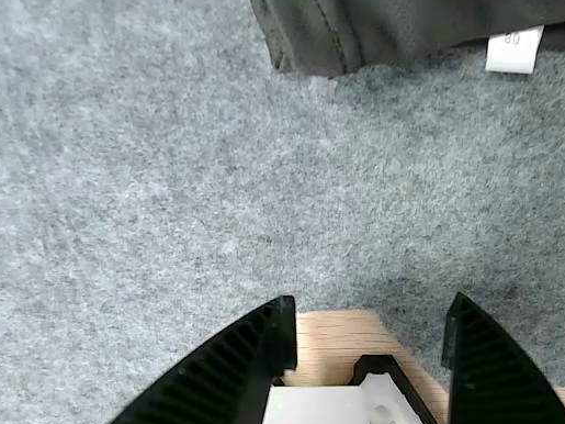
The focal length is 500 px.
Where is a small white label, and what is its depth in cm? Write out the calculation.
Position in the image: (513, 52)
Endpoints: (487, 47), (537, 50)
Size in the image = sqrt((537 - 487)**2 + (50 - 47)**2) = 50 px
Real size ~ 1.6 cm
Distance from the camera = focal length * real size / size in the image = 500 * 1.6 / 50 = 16.0 cm
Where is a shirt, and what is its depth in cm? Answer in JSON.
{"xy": [415, 4], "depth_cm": 14.8}
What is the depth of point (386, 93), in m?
0.166
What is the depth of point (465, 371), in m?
0.099
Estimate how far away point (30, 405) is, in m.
0.241
